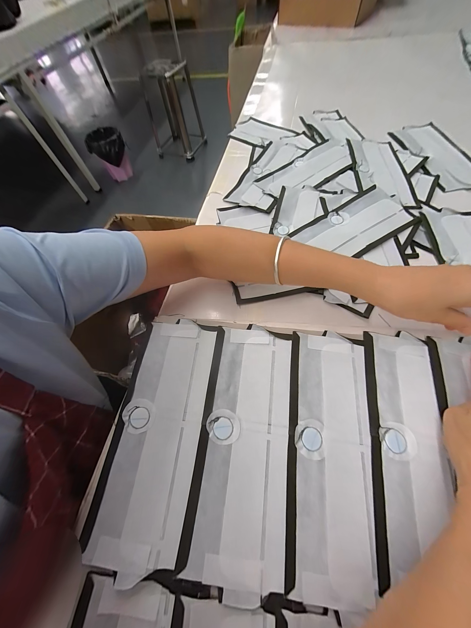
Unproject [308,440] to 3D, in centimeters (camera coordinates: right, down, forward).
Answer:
(7.7, 13.3, 22.0)

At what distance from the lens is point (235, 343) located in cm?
27.0

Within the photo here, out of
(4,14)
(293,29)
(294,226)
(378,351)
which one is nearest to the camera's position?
(378,351)

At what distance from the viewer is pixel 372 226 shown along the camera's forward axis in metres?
0.36

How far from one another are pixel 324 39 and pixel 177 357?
1244 mm

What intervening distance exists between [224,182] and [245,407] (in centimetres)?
45.3

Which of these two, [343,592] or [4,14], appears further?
[4,14]

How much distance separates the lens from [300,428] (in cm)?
22.4

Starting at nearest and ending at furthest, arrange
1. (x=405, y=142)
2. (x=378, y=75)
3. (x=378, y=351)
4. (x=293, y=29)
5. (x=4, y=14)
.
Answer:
(x=378, y=351) → (x=405, y=142) → (x=378, y=75) → (x=293, y=29) → (x=4, y=14)

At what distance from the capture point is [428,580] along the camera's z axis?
13.7 centimetres

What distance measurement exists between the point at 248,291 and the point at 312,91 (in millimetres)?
925

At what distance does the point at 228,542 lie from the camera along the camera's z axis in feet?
0.62

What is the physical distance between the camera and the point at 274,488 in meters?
0.20

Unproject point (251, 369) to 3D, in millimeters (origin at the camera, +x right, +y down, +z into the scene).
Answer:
(20, 69, 256)

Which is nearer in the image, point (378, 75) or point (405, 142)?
point (405, 142)

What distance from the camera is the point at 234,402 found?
0.24 m

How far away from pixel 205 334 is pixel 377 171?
0.48 metres

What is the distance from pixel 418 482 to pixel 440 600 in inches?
3.51

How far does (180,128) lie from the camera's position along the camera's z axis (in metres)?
1.70

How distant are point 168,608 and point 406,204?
62.1cm

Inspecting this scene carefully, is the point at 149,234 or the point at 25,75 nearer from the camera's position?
the point at 149,234

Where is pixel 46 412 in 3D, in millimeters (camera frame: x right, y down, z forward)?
(-186, 97, 205)

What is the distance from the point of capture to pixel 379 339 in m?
0.26
